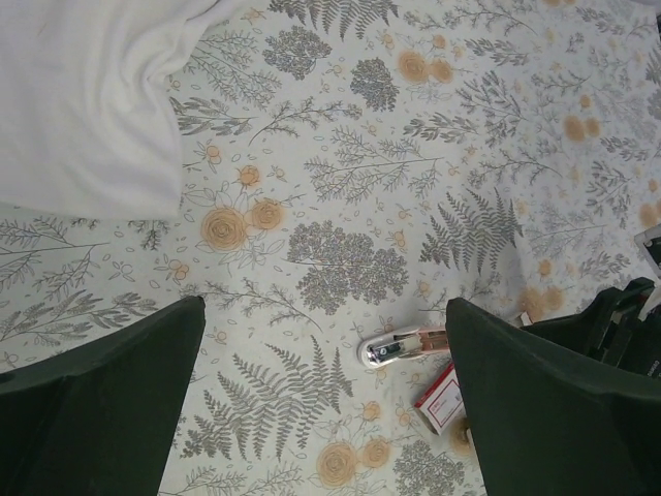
(1) How far are the pincers' tips from the pinkish-tan stapler at [401, 346]? (in centimetres) Leave out the unit.
Solution: 25.9
(2) quick check: the white cloth at [83, 103] left or right of the tool tip
Solution: left
(3) please estimate depth for the white cloth at [83, 103]
(in centimetres) Leave out the unit.
Solution: 30.6
